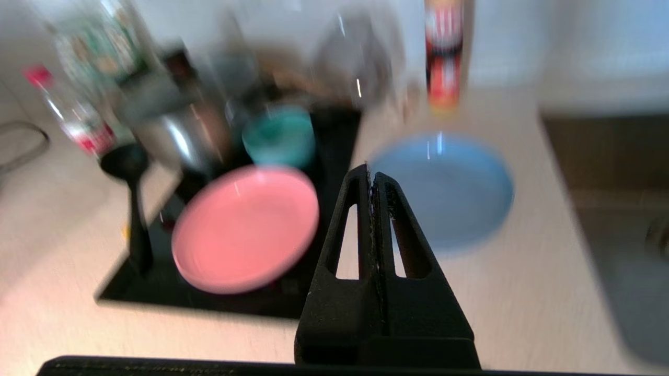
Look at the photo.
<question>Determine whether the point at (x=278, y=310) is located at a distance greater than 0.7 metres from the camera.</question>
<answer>No</answer>
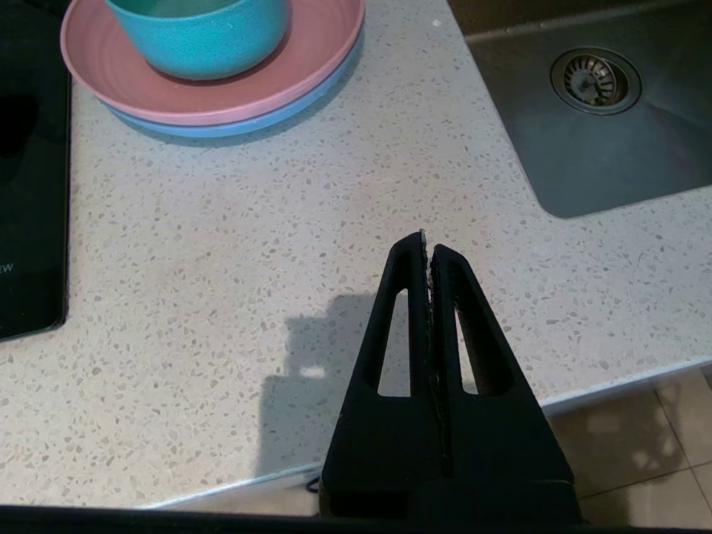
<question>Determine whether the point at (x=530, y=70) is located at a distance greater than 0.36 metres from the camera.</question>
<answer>Yes</answer>
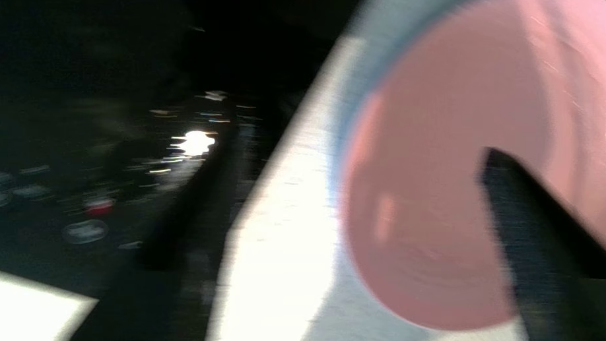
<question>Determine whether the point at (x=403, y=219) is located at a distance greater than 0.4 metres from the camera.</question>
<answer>No</answer>
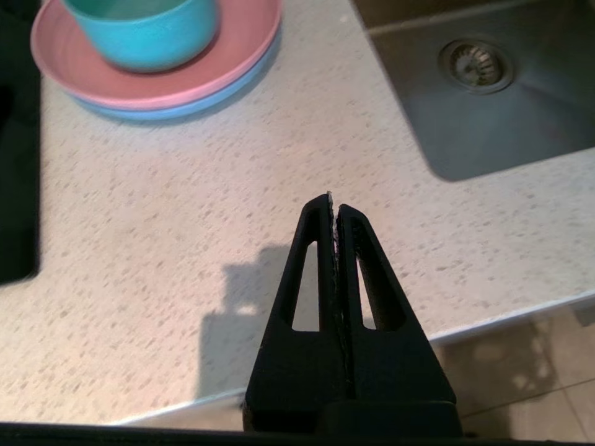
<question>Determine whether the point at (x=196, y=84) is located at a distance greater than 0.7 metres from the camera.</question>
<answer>No</answer>
